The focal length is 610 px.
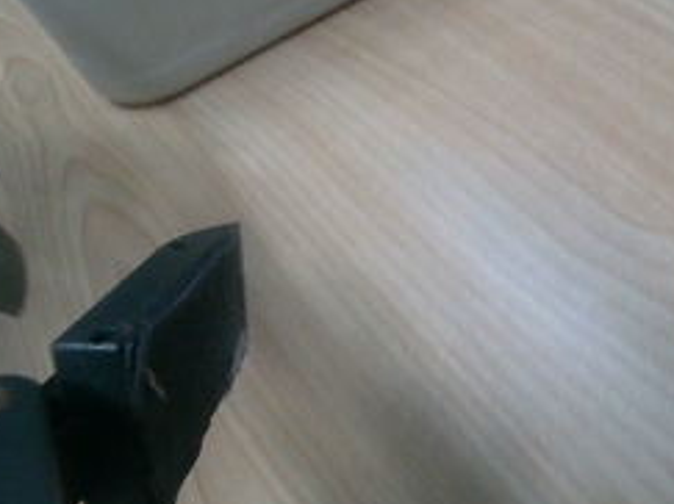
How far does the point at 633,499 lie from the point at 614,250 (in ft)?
0.218

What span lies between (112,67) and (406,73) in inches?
4.36

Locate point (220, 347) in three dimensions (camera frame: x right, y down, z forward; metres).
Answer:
(-0.016, 0.013, 0.085)

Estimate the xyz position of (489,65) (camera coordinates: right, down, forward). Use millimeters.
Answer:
(58, -70, 220)

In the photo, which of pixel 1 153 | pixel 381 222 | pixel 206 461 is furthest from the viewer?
pixel 1 153

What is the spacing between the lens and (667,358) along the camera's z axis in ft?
0.459

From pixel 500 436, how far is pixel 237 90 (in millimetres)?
171

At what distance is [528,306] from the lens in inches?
6.23

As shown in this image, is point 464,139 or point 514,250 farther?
point 464,139

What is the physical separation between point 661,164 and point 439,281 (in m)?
0.078

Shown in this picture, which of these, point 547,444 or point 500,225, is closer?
point 547,444

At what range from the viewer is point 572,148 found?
0.611 feet

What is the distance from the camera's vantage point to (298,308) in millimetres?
177

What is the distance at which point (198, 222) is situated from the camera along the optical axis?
208 millimetres

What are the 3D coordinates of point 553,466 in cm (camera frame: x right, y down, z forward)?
(4.9, 4.9, 13.4)

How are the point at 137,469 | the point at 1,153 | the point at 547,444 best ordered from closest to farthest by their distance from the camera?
1. the point at 137,469
2. the point at 547,444
3. the point at 1,153

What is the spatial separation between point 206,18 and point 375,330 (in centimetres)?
14.2

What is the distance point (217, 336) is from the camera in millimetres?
85

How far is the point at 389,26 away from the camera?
0.248 m

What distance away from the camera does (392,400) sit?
0.153 m

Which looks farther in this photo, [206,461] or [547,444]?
[206,461]

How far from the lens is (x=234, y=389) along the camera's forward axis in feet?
0.549

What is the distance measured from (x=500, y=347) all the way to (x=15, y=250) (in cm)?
11.0
